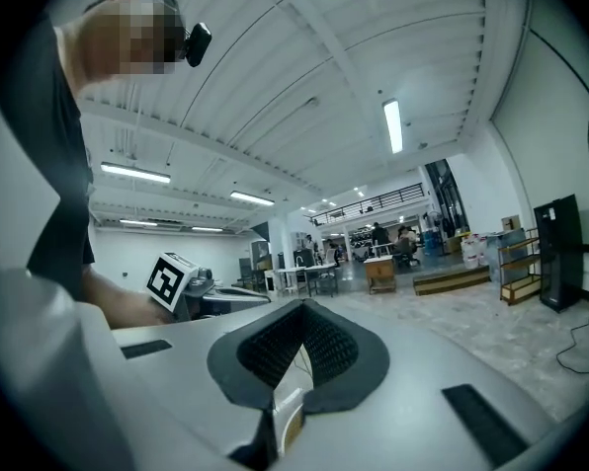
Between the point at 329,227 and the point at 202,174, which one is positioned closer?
the point at 202,174

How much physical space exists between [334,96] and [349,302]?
142.33 inches

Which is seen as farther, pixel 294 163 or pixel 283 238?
pixel 283 238

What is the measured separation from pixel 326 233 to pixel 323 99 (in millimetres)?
4094

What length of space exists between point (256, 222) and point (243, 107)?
4278 mm

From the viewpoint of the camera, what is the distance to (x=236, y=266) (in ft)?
18.885

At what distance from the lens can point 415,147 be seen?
236.2 centimetres

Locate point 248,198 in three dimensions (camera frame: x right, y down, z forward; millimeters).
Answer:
(-1074, -844, 3329)

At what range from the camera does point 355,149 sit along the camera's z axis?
251.1 centimetres

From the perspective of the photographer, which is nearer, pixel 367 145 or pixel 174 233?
pixel 367 145

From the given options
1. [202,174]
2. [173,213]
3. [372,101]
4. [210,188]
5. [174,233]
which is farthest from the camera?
[174,233]

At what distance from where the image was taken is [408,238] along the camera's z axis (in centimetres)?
331.3

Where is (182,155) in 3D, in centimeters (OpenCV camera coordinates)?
(-189.5, -130.7, 197.1)

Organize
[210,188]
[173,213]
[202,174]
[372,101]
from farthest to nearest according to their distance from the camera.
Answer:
1. [173,213]
2. [210,188]
3. [202,174]
4. [372,101]

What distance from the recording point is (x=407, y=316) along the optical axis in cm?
169.4

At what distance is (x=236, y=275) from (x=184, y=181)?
4.060 metres

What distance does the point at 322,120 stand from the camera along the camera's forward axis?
1787 millimetres

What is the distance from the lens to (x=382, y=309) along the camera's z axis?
219.2 cm

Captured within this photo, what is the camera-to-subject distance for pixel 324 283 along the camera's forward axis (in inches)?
164.96

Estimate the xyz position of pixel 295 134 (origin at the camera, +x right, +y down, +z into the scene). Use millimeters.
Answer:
(10, -1571, 2034)

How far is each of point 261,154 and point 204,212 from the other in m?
3.422

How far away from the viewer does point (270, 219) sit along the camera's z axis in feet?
17.873

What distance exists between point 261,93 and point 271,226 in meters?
4.387
